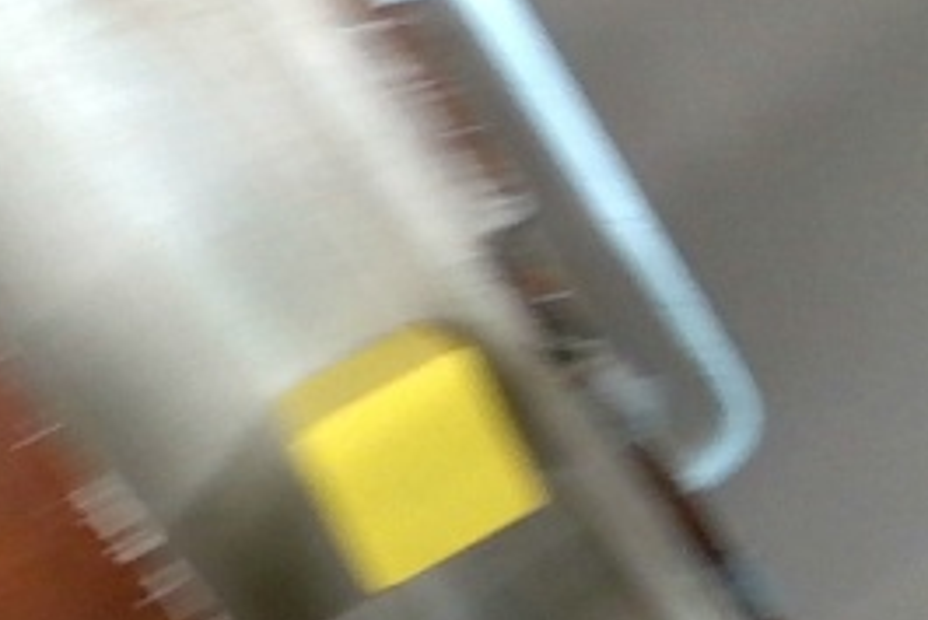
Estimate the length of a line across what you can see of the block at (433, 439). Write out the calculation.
Actual span ≈ 6.1 cm
Edge pixels: (314, 500), (505, 404)
Span in pixels = sqrt((505 - 314)^2 + (500 - 404)^2) = 214 px
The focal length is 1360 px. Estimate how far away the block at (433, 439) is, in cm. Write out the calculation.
Depth = focal length * actual span / span in pixels = 1360 * 6.1 / 214 = 38.8 cm
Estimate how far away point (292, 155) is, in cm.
49.6
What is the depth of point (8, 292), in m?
0.488
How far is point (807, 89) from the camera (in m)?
0.517
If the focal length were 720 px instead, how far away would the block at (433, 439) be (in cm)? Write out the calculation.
Depth = focal length * actual span / span in pixels = 720 * 6.1 / 214 = 20.5 cm
